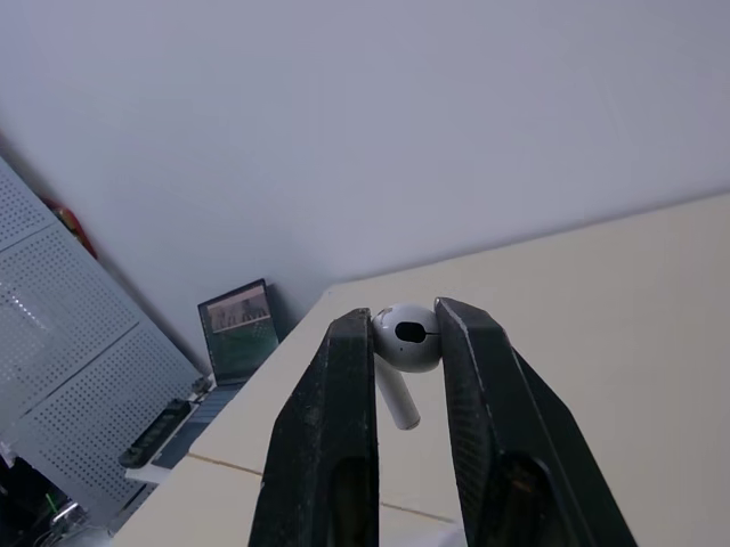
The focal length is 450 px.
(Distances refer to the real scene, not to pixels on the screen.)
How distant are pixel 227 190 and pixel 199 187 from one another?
0.08m

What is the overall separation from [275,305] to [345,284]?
24.6 centimetres

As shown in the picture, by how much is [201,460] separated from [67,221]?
1.02 metres

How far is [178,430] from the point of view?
1.08 m

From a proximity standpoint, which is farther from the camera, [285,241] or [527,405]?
[285,241]

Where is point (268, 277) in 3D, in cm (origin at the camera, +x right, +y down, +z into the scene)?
(-22.0, 0.5, 100.4)

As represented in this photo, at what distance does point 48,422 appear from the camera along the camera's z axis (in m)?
1.24

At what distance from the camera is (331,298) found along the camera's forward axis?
2.843 ft

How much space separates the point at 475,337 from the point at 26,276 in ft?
4.93

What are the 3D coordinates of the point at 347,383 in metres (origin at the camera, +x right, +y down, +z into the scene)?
(-0.003, 0.017, 0.070)

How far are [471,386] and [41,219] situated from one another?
1522mm

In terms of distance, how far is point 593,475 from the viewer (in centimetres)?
5.8

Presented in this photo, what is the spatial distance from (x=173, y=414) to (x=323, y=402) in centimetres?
124.3

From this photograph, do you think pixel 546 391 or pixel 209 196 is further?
pixel 209 196

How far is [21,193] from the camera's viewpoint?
122.2 centimetres

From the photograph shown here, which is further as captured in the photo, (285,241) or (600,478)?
(285,241)

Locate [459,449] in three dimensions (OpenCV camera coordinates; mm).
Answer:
(16, 30, 75)

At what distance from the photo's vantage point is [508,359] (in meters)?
0.07

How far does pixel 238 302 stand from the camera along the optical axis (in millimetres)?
1086

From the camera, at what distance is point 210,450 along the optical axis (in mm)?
626

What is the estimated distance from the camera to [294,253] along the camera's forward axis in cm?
91.5
